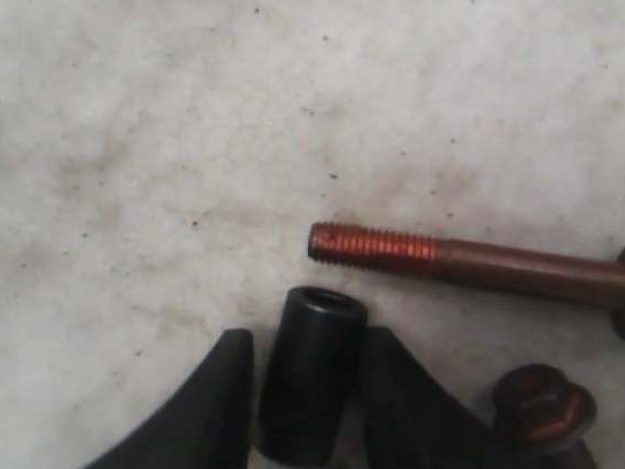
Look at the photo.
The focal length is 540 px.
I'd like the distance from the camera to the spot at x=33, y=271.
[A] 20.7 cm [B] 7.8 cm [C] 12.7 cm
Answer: [C]
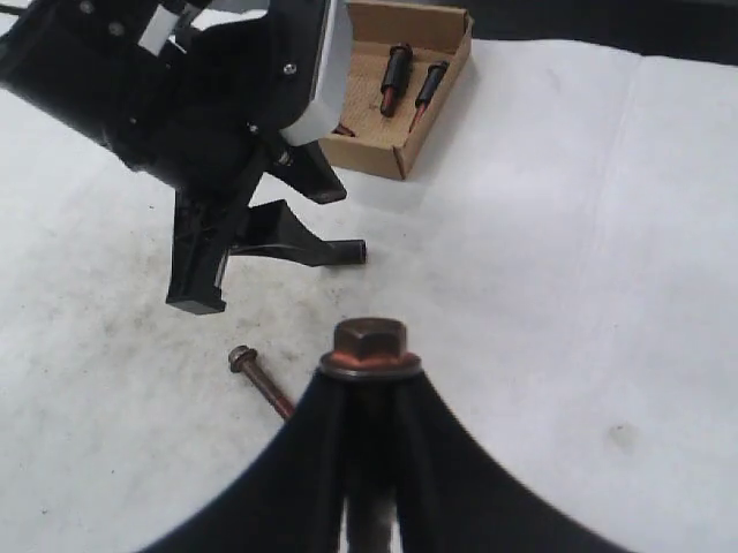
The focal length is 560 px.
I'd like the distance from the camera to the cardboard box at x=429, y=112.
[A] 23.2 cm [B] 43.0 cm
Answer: [B]
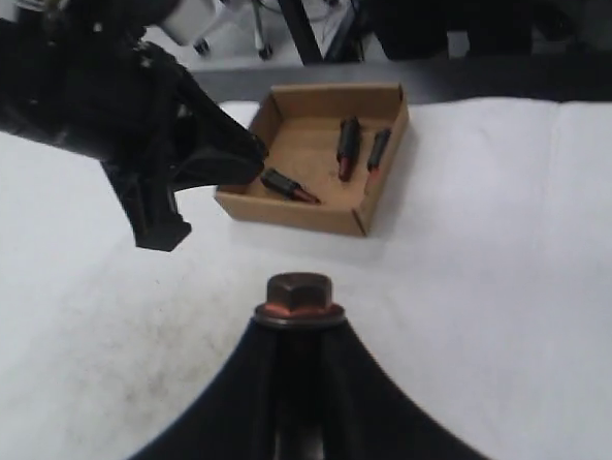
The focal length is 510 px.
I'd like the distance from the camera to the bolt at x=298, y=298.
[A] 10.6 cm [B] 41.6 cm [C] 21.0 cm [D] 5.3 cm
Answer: [A]
